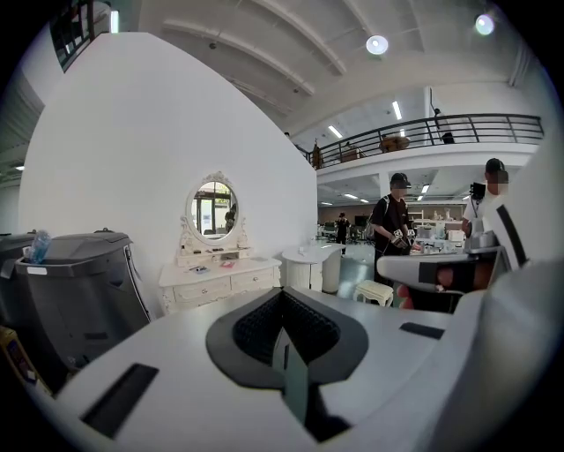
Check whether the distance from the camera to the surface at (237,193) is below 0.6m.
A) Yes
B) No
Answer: B
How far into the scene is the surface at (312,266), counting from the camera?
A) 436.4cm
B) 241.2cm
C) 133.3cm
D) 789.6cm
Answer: C
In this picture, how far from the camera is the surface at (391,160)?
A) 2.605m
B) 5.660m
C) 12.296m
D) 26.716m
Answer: A
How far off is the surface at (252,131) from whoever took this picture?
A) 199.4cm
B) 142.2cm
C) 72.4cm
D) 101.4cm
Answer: B
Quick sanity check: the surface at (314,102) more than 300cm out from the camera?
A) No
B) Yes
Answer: B
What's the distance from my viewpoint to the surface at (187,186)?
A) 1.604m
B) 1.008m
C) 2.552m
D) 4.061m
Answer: B
